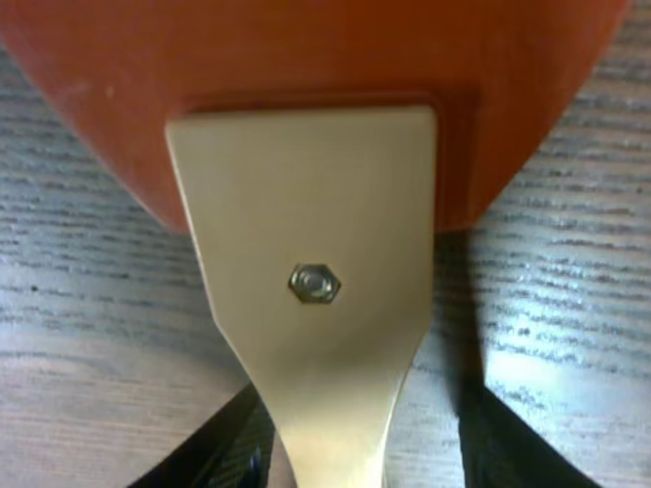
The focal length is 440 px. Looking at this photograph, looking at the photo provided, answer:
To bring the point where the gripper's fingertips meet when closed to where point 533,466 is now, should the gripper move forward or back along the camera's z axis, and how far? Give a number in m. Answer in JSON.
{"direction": "back", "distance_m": 0.036}

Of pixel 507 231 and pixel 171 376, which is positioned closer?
pixel 507 231

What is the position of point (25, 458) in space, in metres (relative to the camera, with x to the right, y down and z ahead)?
(-0.080, 0.058, 0.124)

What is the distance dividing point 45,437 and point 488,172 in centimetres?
12.7

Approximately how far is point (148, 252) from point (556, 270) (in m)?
0.076

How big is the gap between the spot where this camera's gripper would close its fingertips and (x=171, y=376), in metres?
0.043

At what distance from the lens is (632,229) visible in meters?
0.071

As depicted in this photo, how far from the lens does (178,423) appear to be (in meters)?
0.110

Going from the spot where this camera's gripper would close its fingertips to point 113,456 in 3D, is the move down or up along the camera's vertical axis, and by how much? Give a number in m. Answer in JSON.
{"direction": "down", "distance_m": 0.021}

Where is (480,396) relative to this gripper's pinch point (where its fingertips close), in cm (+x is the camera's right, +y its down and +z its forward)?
(2.2, -0.5, -1.3)

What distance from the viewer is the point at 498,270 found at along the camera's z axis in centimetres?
7.8

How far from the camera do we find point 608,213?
2.77 inches

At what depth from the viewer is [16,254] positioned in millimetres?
91

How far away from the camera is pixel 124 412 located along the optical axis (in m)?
0.110

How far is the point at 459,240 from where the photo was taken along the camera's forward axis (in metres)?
0.076

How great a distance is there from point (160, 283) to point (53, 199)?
24 mm

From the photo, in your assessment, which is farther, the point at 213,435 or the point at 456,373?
the point at 456,373

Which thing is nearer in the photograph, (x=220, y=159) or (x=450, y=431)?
(x=220, y=159)

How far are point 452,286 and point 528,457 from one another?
3.1 centimetres

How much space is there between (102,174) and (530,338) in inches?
3.37

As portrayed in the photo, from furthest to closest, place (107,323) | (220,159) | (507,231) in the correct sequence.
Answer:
(107,323) → (507,231) → (220,159)

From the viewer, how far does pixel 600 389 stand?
88 millimetres

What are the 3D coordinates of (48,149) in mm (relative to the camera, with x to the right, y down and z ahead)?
(-48, -16, 79)

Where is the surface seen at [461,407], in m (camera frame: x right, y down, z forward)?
(0.029, 0.035, 0.093)

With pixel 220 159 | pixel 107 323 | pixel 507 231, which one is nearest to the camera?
pixel 220 159

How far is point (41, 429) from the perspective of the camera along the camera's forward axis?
11.7cm

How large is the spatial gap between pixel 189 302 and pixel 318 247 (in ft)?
0.151
